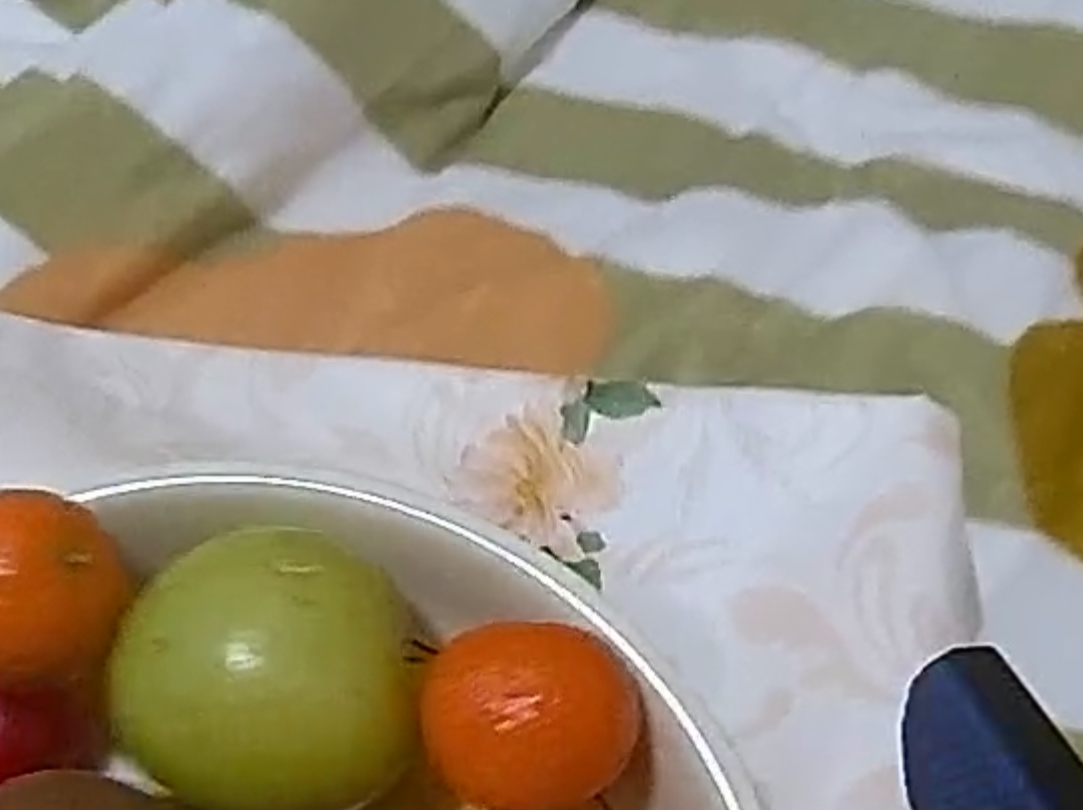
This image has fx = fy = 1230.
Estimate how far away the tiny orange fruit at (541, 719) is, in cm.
19.6
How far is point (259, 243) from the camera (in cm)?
52.1
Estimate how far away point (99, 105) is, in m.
0.503
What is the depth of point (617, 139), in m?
0.564
